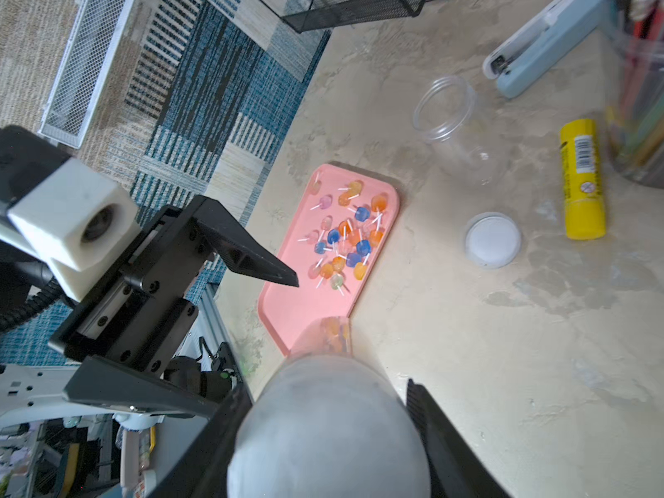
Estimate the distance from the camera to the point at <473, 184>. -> approx. 33.0 cm
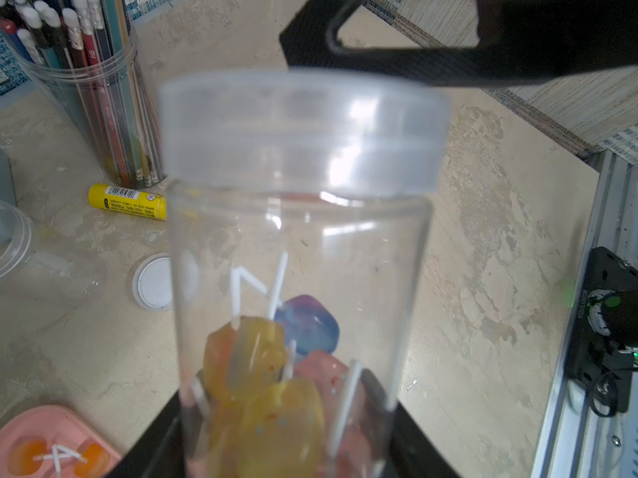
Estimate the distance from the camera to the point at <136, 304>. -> approx. 24.9 cm
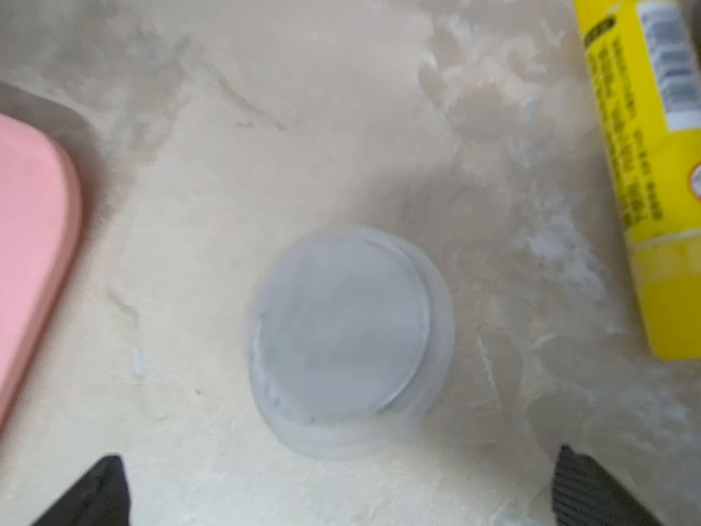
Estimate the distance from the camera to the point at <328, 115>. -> approx. 17.3 cm
